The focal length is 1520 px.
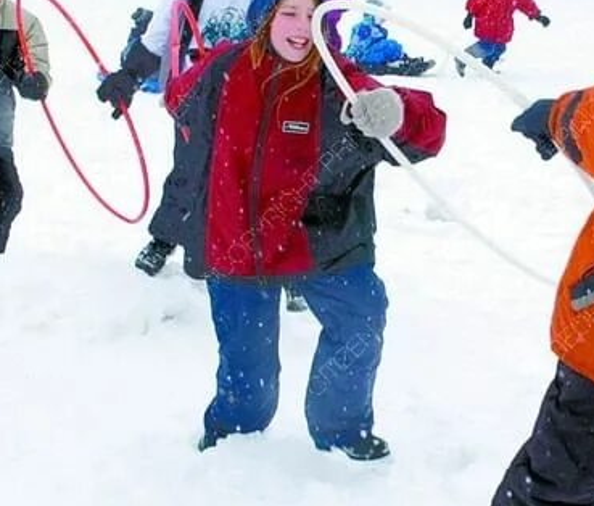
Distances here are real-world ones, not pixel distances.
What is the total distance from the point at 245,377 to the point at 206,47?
1789mm

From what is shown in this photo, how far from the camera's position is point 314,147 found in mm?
4570

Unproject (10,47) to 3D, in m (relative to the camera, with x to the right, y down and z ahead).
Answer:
(-1.34, -0.96, 7.16)

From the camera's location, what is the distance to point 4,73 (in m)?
7.17

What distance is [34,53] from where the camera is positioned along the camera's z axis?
7.09 meters

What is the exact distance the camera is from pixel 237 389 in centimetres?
495

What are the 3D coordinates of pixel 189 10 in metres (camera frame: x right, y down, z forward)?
(-0.44, -0.98, 6.18)

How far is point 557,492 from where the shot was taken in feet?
11.2

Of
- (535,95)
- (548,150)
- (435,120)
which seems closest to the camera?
(548,150)

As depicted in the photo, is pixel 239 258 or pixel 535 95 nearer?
pixel 239 258

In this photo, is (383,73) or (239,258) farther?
(383,73)

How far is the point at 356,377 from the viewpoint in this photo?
4.85m

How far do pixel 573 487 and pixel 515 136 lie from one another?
858 centimetres

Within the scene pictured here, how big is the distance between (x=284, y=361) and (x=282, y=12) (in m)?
1.99

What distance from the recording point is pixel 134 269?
689cm

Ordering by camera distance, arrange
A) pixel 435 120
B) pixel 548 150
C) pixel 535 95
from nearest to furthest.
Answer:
pixel 548 150, pixel 435 120, pixel 535 95

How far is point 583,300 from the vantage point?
333cm

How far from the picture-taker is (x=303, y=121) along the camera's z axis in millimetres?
4560

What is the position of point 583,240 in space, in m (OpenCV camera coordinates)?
(0.64, -0.03, 3.41)

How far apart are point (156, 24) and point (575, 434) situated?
3.60 meters

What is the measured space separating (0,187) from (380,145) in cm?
337

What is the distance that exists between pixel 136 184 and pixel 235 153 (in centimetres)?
586
